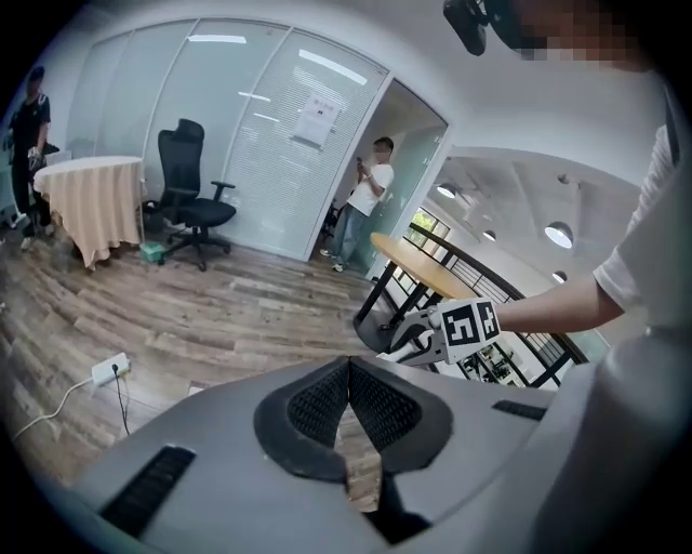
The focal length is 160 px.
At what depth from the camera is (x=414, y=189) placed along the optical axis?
173.0 cm

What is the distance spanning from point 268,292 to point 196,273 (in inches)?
24.46

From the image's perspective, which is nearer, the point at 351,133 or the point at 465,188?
the point at 351,133

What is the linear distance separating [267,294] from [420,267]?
3.698ft

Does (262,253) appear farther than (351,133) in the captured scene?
Yes

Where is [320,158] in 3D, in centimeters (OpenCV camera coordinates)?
(-25.3, -115.9, 138.5)

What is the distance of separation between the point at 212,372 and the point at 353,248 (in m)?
1.868

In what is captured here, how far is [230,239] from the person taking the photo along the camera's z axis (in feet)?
5.178

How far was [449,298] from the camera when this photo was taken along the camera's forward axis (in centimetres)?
71.4

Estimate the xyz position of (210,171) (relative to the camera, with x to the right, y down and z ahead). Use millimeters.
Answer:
(-1322, -1025, 1146)

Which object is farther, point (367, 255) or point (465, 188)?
point (465, 188)

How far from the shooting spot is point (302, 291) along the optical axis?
4.801 ft

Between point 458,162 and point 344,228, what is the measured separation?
4.388 m

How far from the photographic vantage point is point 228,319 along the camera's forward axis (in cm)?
89.0

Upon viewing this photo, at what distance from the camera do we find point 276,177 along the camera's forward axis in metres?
1.384

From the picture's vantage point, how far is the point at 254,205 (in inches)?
57.79

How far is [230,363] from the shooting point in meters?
0.691

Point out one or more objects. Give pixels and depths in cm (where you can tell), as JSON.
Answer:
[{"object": "black swivel chair", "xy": [193, 184]}, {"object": "black railing", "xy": [460, 255], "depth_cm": 139.5}, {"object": "round wooden table", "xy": [416, 273], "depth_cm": 76.2}]
